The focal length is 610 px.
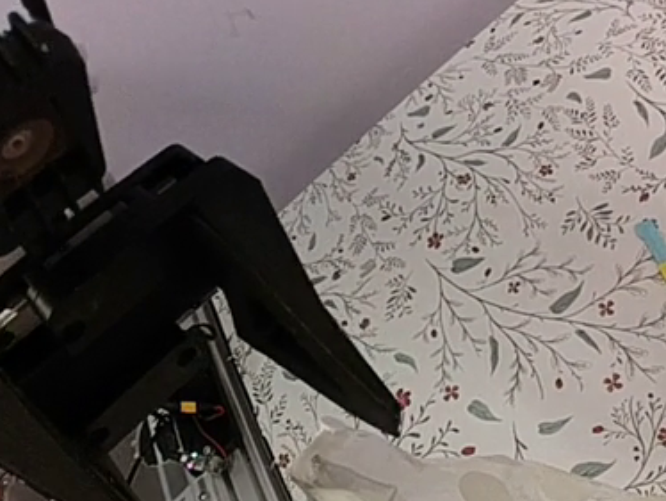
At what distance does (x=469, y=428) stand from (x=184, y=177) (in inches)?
13.46

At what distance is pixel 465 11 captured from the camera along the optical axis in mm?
789

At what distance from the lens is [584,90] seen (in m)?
0.574

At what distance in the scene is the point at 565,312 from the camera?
0.452 meters

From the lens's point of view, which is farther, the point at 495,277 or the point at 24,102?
the point at 495,277

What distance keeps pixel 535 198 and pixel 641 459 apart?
264mm

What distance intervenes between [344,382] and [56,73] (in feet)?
0.344

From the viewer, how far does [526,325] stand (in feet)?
1.532

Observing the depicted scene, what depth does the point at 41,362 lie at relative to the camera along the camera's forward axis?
0.165 m

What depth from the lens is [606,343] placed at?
1.362ft

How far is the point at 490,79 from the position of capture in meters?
0.679

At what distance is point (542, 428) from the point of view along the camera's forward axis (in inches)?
16.09

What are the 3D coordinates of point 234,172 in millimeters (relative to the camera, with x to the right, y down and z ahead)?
(-29, -23, 175)

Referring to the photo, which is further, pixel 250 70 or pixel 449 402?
pixel 250 70

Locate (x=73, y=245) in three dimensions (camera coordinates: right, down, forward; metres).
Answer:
(-0.073, -0.002, 0.161)

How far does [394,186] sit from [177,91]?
285 mm

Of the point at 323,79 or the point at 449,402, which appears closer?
the point at 449,402

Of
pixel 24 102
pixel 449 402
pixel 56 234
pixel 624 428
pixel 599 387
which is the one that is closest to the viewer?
pixel 24 102

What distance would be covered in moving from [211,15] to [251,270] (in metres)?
0.595

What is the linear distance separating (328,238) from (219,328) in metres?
0.165

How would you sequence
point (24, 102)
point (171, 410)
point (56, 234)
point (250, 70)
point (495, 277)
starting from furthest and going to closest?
1. point (250, 70)
2. point (171, 410)
3. point (495, 277)
4. point (56, 234)
5. point (24, 102)

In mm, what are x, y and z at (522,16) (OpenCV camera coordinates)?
(241, -300, 715)

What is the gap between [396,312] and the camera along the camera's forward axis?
0.560 m
